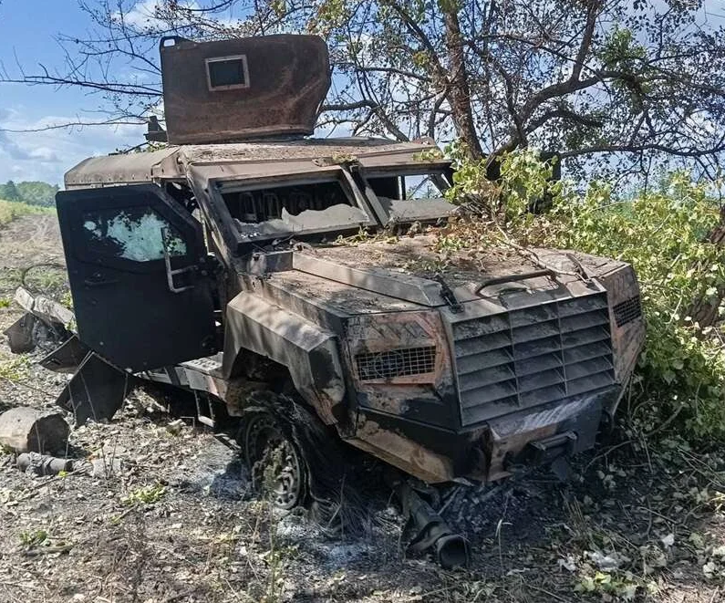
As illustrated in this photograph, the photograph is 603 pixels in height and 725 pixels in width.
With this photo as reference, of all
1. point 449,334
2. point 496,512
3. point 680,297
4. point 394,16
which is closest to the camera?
point 449,334

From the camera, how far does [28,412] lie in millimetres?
5717

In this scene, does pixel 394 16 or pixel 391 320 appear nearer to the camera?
pixel 391 320

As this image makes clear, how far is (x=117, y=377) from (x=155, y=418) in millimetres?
819

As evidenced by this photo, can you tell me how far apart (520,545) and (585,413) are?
801mm

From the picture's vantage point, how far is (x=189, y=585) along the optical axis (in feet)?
12.4

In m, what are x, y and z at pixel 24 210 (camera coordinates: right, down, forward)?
(-9.96, -2.68, 22.78)

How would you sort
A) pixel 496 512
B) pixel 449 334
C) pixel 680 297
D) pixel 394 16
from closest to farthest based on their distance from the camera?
1. pixel 449 334
2. pixel 496 512
3. pixel 680 297
4. pixel 394 16

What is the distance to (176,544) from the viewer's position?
419 centimetres

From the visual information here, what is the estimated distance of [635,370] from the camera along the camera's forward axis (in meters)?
5.36

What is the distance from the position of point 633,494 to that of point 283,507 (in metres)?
2.15

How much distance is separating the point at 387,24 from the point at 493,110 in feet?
5.41

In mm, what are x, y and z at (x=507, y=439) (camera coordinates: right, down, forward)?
(714, 679, 3813)

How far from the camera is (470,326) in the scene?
153 inches

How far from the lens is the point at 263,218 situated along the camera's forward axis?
5.44m

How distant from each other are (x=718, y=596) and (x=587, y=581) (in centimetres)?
62

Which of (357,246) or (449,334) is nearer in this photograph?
(449,334)

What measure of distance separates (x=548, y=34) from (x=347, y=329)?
257 inches

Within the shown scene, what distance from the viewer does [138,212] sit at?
4.90 meters

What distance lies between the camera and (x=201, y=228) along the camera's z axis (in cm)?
509

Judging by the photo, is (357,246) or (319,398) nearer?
(319,398)

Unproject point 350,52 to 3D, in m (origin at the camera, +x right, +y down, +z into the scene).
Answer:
(-0.15, -3.14, 9.76)

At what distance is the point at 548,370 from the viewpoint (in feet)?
13.6
